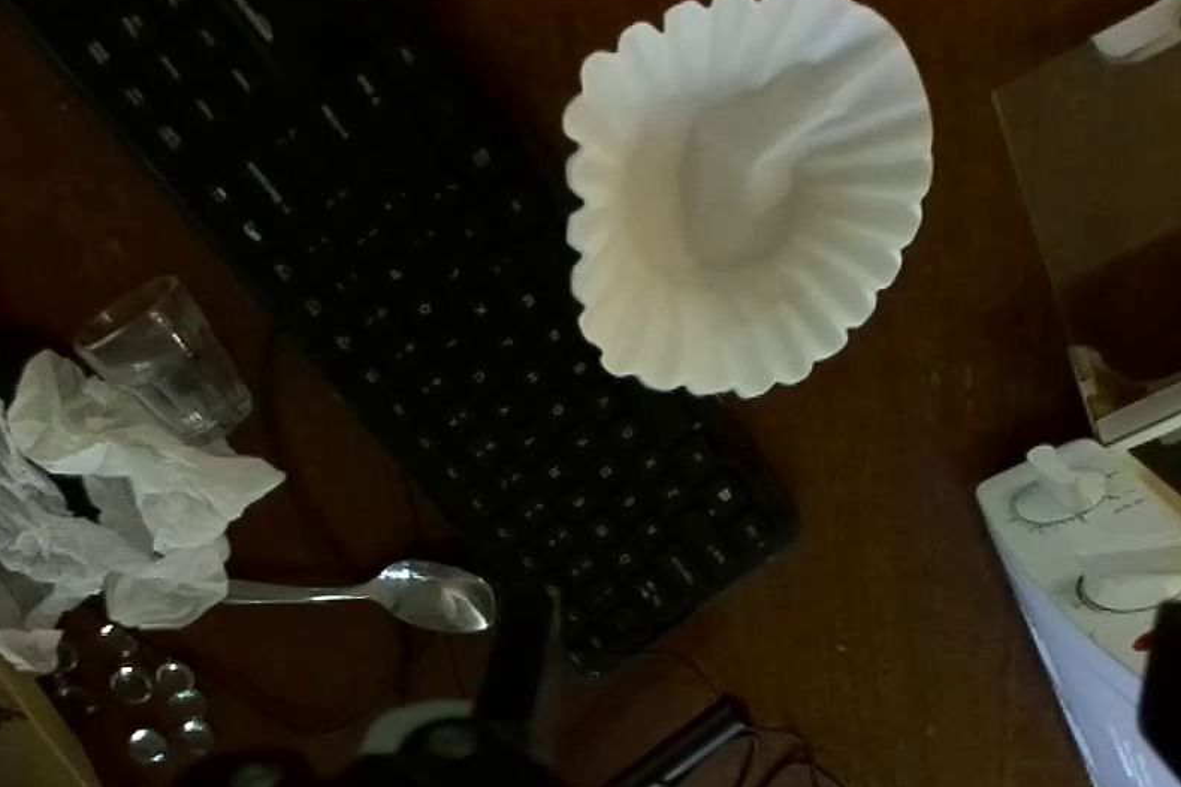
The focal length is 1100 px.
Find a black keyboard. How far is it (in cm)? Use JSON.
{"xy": [393, 261], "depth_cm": 47.0}
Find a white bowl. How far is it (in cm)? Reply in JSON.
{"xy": [746, 193], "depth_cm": 48.3}
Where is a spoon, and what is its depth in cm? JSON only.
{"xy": [432, 594], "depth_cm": 54.3}
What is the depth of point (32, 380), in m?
0.47
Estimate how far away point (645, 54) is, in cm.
42.9
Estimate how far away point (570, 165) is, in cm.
43.2
